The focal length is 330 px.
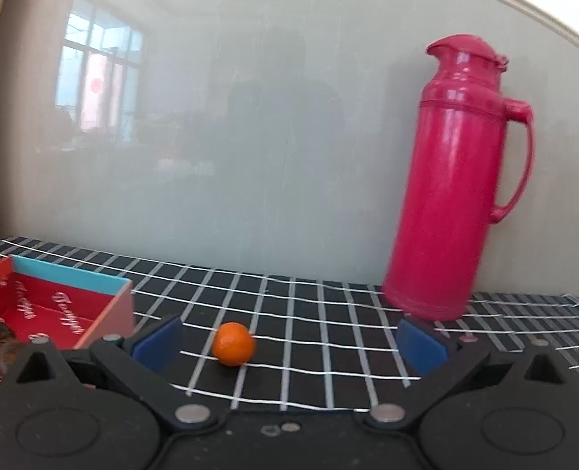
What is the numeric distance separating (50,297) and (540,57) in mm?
833

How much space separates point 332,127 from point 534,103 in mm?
383

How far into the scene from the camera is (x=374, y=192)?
484mm

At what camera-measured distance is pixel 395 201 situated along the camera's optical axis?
48.8 cm

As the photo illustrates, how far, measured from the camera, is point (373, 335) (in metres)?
0.361

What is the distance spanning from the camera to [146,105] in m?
0.449

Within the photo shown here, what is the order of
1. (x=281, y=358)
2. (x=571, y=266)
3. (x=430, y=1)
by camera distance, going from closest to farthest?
(x=281, y=358) → (x=430, y=1) → (x=571, y=266)

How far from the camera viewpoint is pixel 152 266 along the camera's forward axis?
0.455 m

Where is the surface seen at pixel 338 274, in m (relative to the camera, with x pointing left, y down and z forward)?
(-0.078, 0.062, 0.517)

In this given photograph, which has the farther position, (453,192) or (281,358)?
(453,192)

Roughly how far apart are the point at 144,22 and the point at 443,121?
47.0cm

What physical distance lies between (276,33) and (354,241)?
34.1cm

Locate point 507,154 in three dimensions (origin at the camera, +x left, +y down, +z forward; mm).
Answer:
(-371, -140, 461)

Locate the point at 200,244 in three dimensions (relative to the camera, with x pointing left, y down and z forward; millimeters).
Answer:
(140, 15, 507)

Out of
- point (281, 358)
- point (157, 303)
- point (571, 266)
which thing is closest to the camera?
point (281, 358)

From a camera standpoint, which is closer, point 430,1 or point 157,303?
point 157,303

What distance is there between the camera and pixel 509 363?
69mm

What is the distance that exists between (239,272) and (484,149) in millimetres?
378

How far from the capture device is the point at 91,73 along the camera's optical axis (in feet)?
1.413

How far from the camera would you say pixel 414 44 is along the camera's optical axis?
1.376 feet

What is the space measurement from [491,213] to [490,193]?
0.030 m

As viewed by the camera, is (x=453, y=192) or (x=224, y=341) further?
(x=453, y=192)

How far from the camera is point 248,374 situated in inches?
10.85
